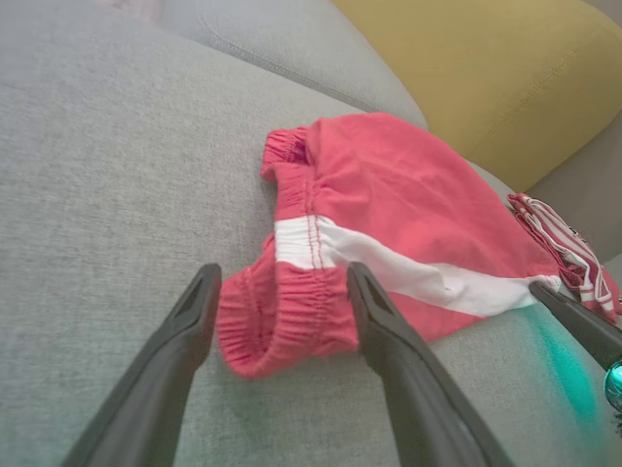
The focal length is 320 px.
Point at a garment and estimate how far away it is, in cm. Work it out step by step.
Position in the image: (585, 276)
Edge pixels: (523, 193), (617, 318)
Apparent size = √((617 − 523)² + (318 − 193)²) = 156 px
Physical size ≈ 17.9 cm
Depth = focal length × physical size / apparent size = 320 × 17.9 / 156 = 36.7 cm
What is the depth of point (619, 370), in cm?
20.4
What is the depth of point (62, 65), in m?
0.187
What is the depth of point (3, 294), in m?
0.107
